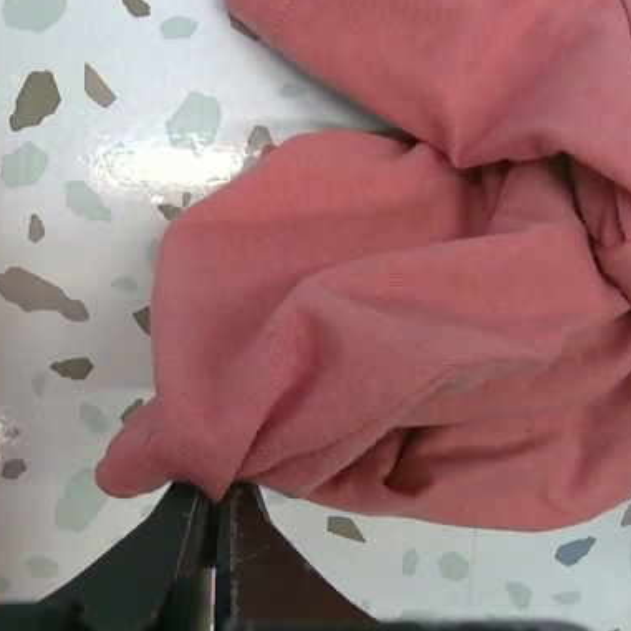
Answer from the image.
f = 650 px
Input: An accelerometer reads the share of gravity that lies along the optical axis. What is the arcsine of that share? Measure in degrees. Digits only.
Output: 71
